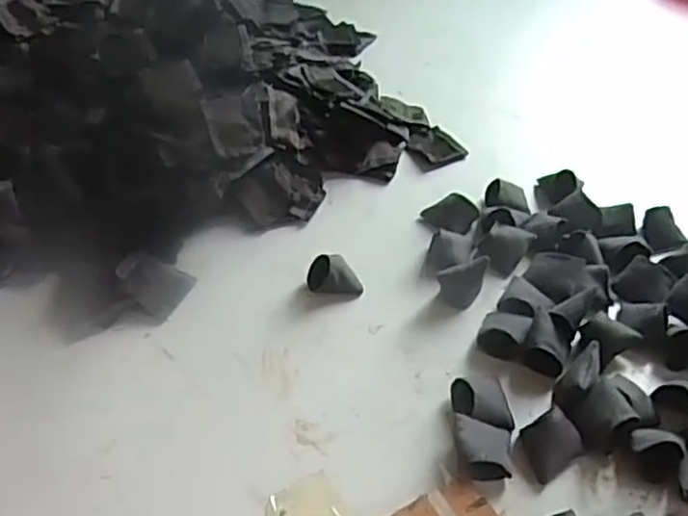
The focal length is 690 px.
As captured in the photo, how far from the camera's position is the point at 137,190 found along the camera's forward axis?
55.3cm

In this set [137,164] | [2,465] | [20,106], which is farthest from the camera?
[20,106]

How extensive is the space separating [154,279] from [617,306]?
0.36 metres

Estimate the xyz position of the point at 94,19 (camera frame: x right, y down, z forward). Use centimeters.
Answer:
(-24.4, -23.4, 67.4)

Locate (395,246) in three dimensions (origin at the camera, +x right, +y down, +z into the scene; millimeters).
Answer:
(45, -10, 595)

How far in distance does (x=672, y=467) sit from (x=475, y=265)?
193 millimetres

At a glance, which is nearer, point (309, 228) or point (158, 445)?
point (158, 445)

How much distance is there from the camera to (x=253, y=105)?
60.5 centimetres

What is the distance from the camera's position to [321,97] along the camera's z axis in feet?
2.22

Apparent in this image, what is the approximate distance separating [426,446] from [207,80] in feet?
1.16

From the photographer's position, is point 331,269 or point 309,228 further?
point 309,228

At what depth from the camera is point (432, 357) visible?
1.673 feet

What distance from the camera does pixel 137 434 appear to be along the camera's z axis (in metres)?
0.47

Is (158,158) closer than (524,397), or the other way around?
(524,397)

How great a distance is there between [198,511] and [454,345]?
216mm

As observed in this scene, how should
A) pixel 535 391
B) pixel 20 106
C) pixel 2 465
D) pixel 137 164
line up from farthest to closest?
pixel 20 106 > pixel 137 164 > pixel 535 391 > pixel 2 465

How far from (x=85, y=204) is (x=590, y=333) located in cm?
40.1

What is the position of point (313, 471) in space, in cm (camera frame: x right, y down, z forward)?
(-2.0, 13.8, 44.3)

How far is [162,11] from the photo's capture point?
69.4 cm

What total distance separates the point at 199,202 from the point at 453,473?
11.61 inches

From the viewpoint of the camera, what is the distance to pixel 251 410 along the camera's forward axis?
1.555 feet

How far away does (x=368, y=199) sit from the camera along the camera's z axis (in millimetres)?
635

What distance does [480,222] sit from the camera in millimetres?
607
